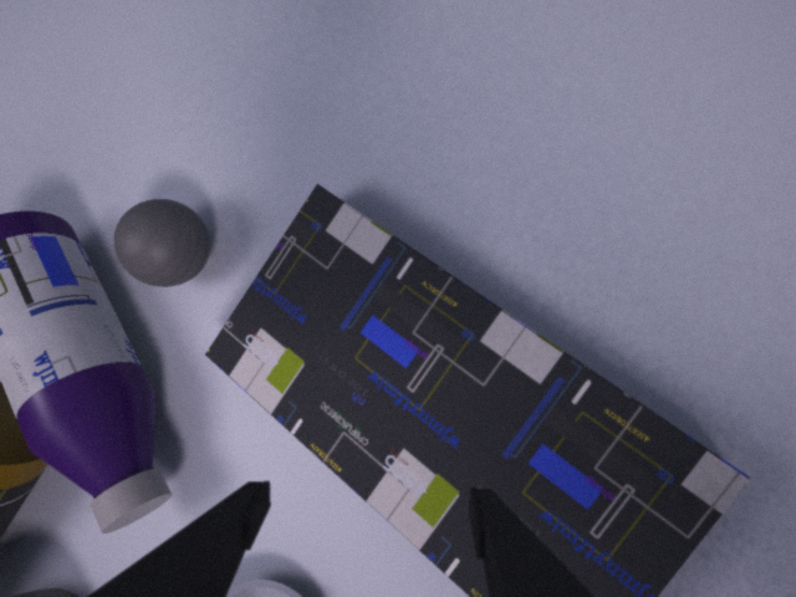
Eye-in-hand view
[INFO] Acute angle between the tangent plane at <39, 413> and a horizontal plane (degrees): 4 deg
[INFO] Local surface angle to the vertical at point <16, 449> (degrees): 0 deg
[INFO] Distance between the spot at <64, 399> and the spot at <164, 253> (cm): 8 cm
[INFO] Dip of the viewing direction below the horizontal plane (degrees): 71 deg
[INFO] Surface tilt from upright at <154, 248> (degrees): 53 deg
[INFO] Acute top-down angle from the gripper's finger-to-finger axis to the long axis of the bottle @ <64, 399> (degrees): 53 deg
